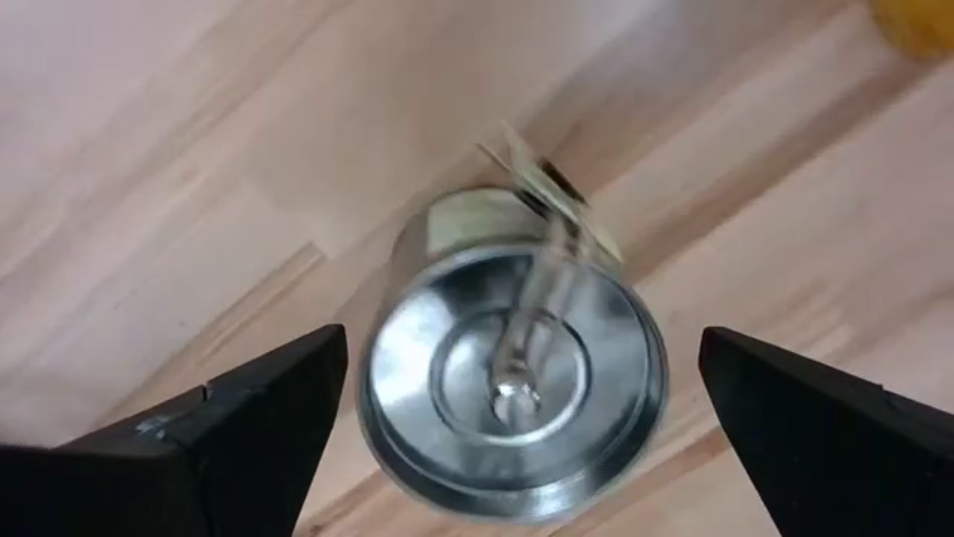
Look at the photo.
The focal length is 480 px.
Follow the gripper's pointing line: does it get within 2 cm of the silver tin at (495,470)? Nope
